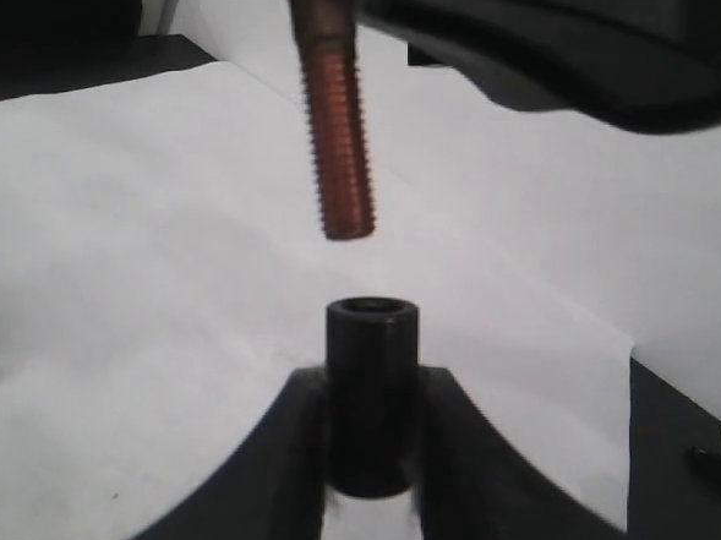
What's the extra depth of point x=287, y=372 beyond the black sleeve at x=371, y=386? I need it in inches. Just the number.
13.0
Given 5 in, is the copper bolt at x=337, y=135 nearer the camera than that? True or false?
True.
How far apart, point to point, are the black sleeve at x=371, y=386 and the copper bolt at x=337, y=135? I need it in inches. Just the number.
1.7
2 in: is point x=318, y=432 farther than that from the camera? True or false?
True.
What's the depth of point x=126, y=115 in this frame? I need it in inches. Just the number.
21.8
Please tell me the depth of point x=629, y=349 as seen from the camera. I need it in inches. Just the number.
27.1
Under 7 in from the camera, point x=65, y=353? True or false?
False.
